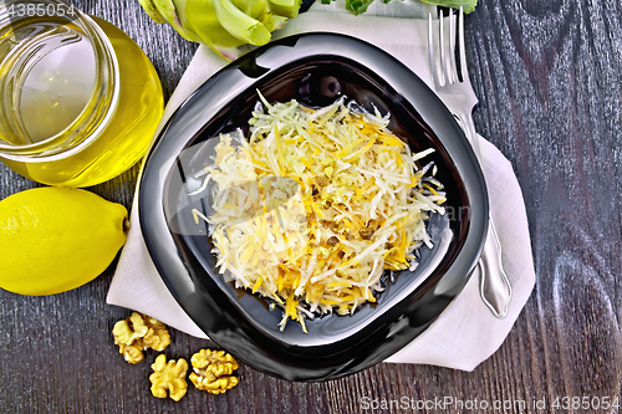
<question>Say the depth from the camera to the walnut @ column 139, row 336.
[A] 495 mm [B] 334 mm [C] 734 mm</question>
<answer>[B]</answer>
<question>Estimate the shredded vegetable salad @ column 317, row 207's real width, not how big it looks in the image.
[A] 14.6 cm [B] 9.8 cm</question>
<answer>[A]</answer>
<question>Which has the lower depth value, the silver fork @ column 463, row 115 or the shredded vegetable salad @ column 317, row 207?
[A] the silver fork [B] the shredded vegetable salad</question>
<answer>[B]</answer>
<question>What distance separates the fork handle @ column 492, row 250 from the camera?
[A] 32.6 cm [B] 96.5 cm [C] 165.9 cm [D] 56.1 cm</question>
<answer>[A]</answer>
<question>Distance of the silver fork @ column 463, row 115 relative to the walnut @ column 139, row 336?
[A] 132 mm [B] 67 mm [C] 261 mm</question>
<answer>[C]</answer>
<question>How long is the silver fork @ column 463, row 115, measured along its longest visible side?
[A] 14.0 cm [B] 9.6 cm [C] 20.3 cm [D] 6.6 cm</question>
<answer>[C]</answer>
